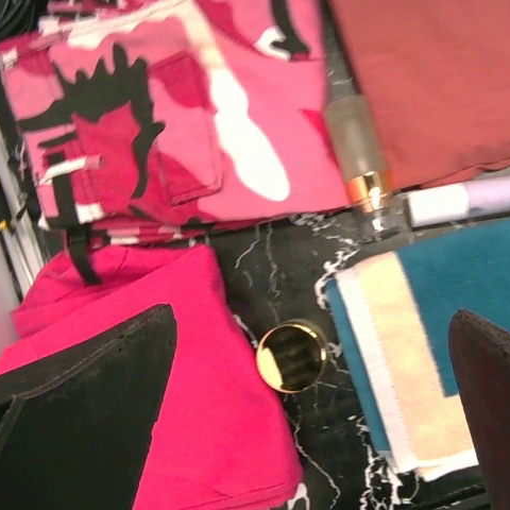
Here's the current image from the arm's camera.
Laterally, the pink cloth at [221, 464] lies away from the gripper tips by 7.8 cm to the left.
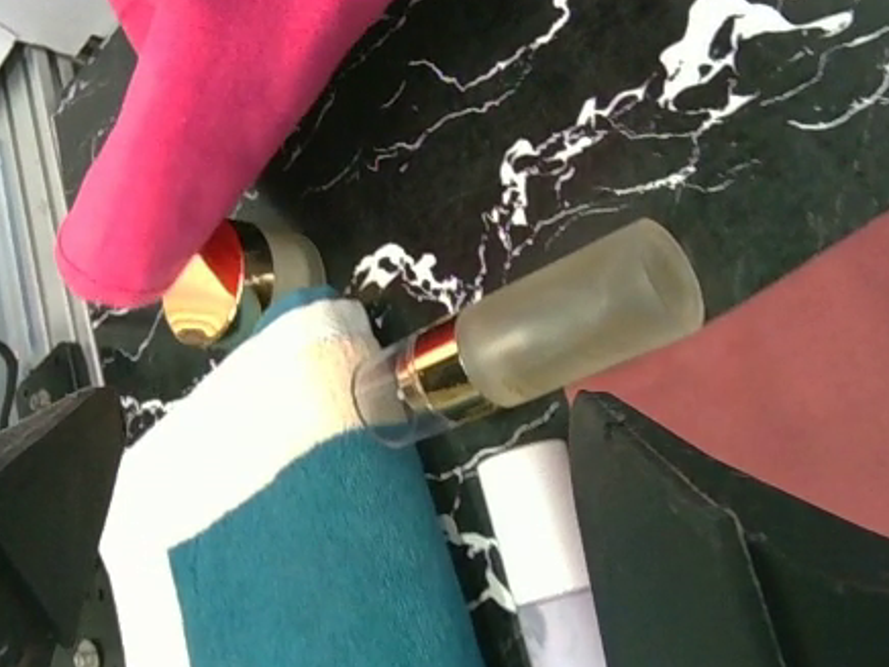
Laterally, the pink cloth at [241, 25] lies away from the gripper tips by 3.4 cm to the left.
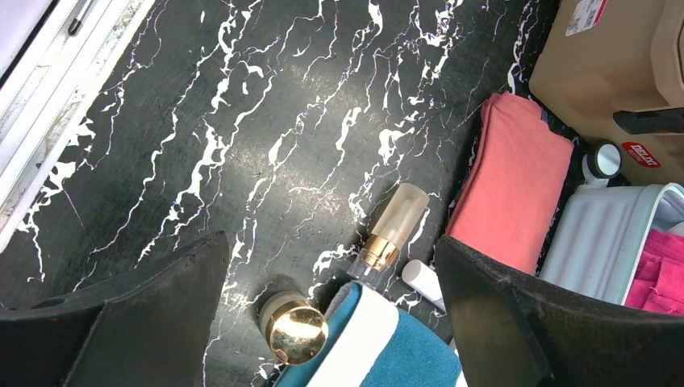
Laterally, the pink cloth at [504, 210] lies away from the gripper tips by 22.2 cm to the right.
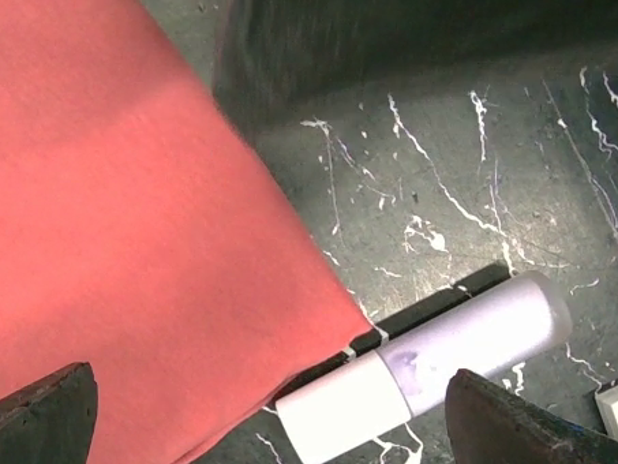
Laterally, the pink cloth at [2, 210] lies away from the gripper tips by 9.6 cm to the left.
